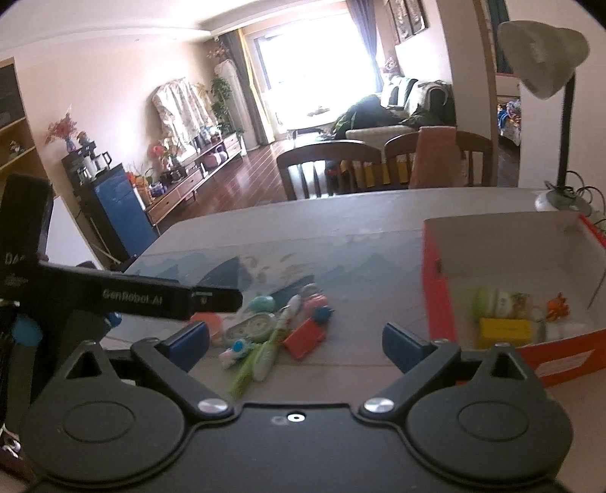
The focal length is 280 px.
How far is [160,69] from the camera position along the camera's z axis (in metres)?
2.752

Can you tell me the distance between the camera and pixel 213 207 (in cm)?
306.5

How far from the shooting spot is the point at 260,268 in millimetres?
529

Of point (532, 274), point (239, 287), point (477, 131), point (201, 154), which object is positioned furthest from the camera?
point (201, 154)

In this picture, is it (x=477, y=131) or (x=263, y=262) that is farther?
(x=477, y=131)

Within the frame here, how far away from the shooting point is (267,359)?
1.117ft

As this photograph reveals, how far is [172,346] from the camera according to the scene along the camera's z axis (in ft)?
0.292

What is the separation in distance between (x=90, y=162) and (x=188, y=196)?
143.0cm

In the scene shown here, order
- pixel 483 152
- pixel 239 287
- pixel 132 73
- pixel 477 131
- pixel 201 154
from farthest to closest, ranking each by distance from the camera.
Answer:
pixel 201 154 > pixel 132 73 > pixel 477 131 > pixel 483 152 > pixel 239 287

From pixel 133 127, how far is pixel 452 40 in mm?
3124

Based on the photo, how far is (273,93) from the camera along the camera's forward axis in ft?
13.710

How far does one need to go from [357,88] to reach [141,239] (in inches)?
151.39

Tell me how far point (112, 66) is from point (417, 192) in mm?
3381

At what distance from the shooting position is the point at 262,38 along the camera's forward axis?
3.594 m

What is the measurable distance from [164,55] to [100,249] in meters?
2.787

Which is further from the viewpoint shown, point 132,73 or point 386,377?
point 132,73

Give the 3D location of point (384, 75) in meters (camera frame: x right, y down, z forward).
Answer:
(1.362, -2.911, 3.603)

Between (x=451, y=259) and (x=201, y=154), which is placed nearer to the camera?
(x=451, y=259)

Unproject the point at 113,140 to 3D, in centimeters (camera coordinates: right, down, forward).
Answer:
(-189.9, -123.4, 225.0)

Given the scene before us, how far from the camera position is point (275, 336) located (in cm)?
36.5

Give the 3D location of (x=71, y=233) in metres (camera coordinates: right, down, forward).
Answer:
(-1.652, -0.199, 1.567)

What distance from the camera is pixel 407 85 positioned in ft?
7.507

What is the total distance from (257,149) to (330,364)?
4802 millimetres
